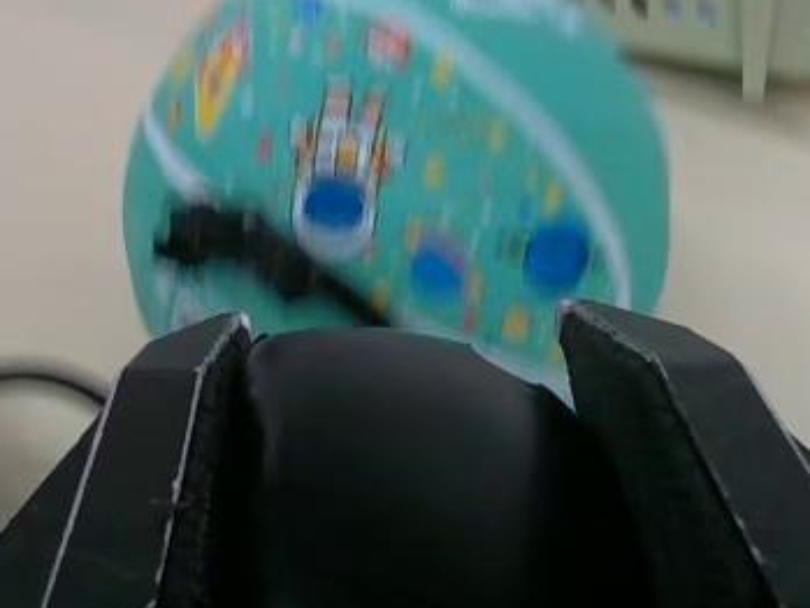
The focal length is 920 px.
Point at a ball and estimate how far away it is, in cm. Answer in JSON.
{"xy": [400, 175], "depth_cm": 22.6}
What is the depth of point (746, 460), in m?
0.062
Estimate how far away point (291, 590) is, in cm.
6.6
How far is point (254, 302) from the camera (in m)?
0.219
